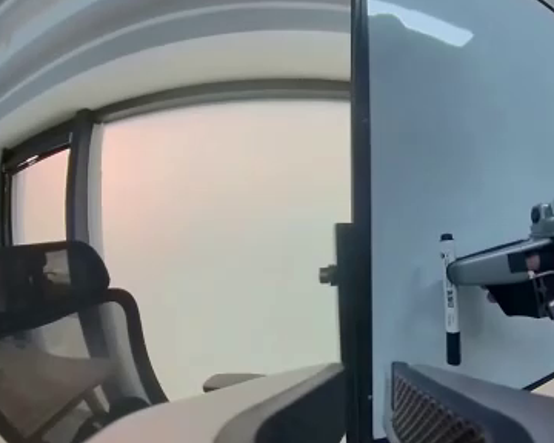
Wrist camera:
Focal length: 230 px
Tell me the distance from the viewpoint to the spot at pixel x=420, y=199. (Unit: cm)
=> 23.3 centimeters
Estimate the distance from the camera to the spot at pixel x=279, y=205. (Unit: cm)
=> 100.6 centimeters
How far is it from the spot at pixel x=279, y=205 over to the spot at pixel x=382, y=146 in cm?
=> 77.4 centimeters
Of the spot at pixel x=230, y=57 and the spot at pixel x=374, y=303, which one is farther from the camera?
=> the spot at pixel x=230, y=57
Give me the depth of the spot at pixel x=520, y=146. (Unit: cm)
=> 21.5 centimeters
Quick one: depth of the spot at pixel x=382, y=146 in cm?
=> 23.9 centimeters
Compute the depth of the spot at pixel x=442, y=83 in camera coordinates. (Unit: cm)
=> 23.3 centimeters
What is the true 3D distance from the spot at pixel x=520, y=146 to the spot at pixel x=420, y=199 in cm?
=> 20.9 centimeters
